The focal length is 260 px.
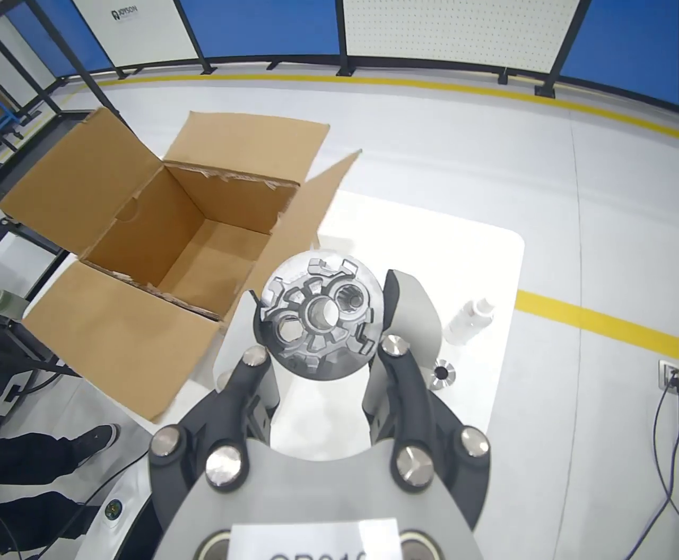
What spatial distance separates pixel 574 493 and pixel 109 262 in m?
1.361

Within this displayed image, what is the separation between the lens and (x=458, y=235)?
48.2 centimetres

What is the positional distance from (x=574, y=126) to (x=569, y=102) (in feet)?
0.887

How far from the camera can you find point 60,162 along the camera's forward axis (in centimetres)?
36.4

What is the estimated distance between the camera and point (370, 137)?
167.4 centimetres

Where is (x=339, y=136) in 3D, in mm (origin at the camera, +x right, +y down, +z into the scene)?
(81, -1007, 1728)

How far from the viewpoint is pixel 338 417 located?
38.7 centimetres

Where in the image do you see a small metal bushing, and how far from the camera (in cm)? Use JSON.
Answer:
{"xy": [441, 374], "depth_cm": 35.8}

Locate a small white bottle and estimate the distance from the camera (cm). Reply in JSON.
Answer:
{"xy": [470, 320], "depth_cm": 32.6}

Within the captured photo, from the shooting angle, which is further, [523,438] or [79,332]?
[523,438]

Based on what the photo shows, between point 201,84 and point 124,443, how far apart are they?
302.3 centimetres

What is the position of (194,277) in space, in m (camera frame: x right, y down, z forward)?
(-0.275, -0.011, 0.534)

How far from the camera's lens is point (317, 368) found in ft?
0.354

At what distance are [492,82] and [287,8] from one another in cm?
163.9

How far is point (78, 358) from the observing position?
0.969 feet

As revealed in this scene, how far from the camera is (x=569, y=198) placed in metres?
1.214

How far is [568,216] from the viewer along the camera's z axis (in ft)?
3.831

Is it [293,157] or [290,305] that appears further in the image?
[293,157]

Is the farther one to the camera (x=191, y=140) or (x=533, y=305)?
(x=533, y=305)
